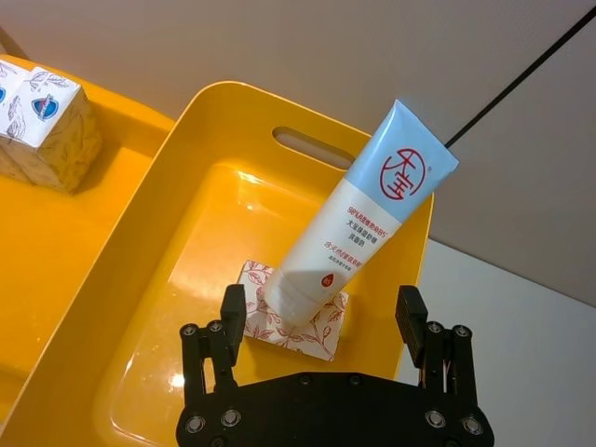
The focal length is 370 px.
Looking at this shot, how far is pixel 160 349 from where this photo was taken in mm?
320

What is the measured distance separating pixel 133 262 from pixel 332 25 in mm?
217

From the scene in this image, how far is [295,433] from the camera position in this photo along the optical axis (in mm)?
104

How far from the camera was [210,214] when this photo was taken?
1.210ft

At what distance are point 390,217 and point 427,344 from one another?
3.73 inches

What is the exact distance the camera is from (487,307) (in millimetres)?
403

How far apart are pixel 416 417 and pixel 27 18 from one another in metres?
0.406

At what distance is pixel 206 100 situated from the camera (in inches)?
11.34

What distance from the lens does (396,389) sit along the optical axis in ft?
0.383

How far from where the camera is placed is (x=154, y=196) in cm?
27.2

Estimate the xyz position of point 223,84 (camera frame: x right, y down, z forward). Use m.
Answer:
(-0.059, -0.108, 0.283)

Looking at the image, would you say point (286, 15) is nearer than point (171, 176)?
Yes

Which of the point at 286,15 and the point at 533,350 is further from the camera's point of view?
the point at 533,350

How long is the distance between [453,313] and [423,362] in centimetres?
28.0

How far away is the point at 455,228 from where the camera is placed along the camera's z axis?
0.378 metres

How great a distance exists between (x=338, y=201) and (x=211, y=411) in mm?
144

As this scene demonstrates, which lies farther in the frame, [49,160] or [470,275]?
[470,275]

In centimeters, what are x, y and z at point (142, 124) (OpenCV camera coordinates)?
(-13.6, -8.6, 31.6)

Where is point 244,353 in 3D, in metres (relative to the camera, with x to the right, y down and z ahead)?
(-0.051, 0.121, 0.339)

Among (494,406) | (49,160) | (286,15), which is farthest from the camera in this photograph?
(494,406)

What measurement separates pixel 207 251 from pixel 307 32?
0.712 feet

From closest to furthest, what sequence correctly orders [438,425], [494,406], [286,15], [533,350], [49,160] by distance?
1. [438,425]
2. [286,15]
3. [49,160]
4. [494,406]
5. [533,350]

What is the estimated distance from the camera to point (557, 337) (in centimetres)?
41.3
